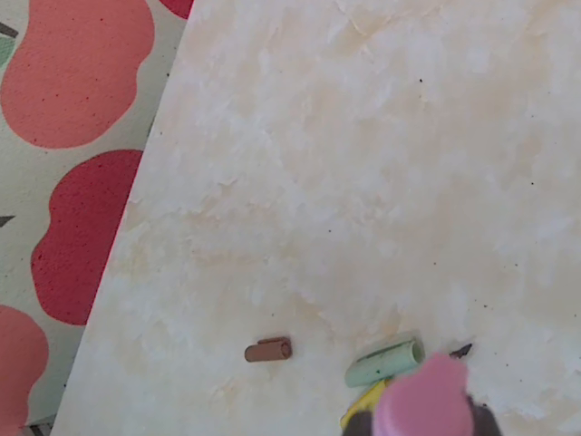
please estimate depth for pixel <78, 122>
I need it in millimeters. That's 695 millimeters.
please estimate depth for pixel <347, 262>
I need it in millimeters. That's 437 millimeters.
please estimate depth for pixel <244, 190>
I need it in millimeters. That's 537 millimeters.
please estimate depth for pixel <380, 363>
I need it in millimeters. That's 392 millimeters.
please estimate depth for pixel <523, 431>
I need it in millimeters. That's 326 millimeters.
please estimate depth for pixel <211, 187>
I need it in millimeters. That's 575 millimeters.
